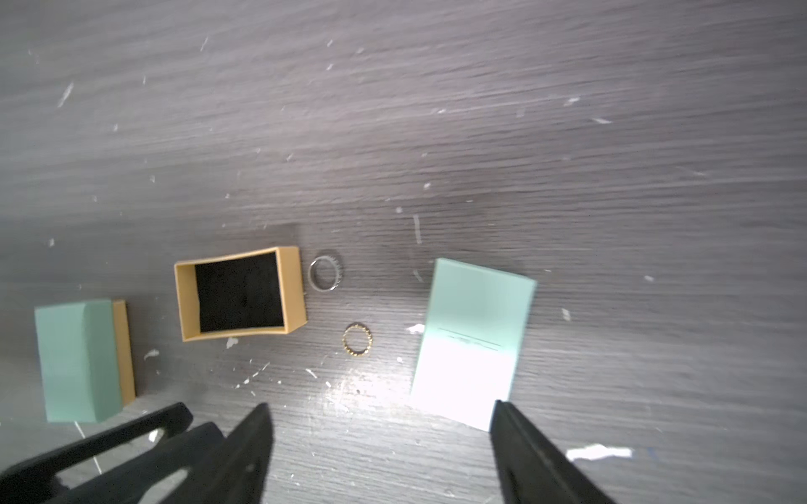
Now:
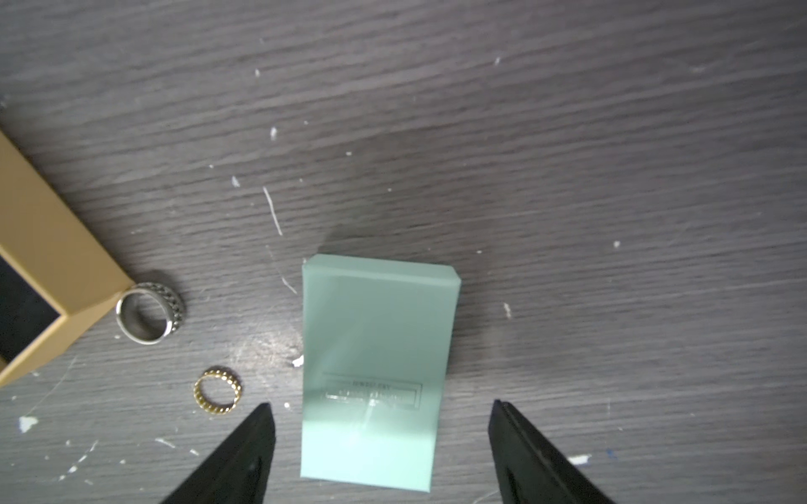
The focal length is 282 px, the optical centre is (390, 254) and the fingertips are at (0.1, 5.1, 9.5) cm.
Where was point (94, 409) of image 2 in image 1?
[274, 339]
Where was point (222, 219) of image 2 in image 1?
[386, 230]
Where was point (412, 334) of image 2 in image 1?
[500, 310]
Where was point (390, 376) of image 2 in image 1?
[482, 338]
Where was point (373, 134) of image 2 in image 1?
[485, 192]
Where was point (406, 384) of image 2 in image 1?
[492, 345]
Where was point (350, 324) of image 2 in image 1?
[461, 298]
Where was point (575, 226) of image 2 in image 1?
[617, 262]
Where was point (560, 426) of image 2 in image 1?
[607, 416]
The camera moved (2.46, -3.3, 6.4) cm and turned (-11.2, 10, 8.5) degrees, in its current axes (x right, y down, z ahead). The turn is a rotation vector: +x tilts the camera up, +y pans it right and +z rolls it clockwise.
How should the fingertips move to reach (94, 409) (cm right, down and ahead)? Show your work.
In image 1: (274, 339)
Lens distortion: small
Without the rotation = (274, 339) rotated by (11.2, -10, -8.5) degrees = (230, 307)
Parallax in x = 230 - 94 = 136 px
Pixels from centre = 230 - 390 = -160 px
Depth = (focal length · move right - pixels from centre · move ahead) / parallax = (282 · 2.46 - (-160) · 6.4) / 136 = (693.72 - (-1024)) / 136 = 1717.72 / 136 = 12.6 cm
Right of the camera ≈ -13.3 cm
Down from the camera ≈ 6.5 cm
From the fingertips = (right, down, depth) - fingertips = (-13.3, 6.5, 12.6) - (0.1, 5.1, 9.5) = (-13.4, 1.4, 3.1) cm
Between the fingers? no
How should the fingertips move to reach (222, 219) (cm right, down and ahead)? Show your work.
In image 1: (386, 230)
Lens distortion: small
Without the rotation = (386, 230) rotated by (11.2, -10, -8.5) degrees = (327, 177)
Parallax in x = 327 - 222 = 105 px
Pixels from centre = 327 - 390 = -63 px
Depth = (focal length · move right - pixels from centre · move ahead) / parallax = (282 · 2.46 - (-63) · 6.4) / 105 = (693.72 - (-403.2)) / 105 = 1096.92 / 105 = 10.4 cm
Right of the camera = (x - centre x) · depth / focal length = (222 - 390) · 10.4 / 282 = -6.2 cm
Down from the camera = (y - centre y) · depth / focal length = (219 - 254) · 10.4 / 282 = -1.3 cm
From the fingertips = (right, down, depth) - fingertips = (-6.2, -1.3, 10.4) - (0.1, 5.1, 9.5) = (-6.3, -6.4, 0.9) cm
Between the fingers? no
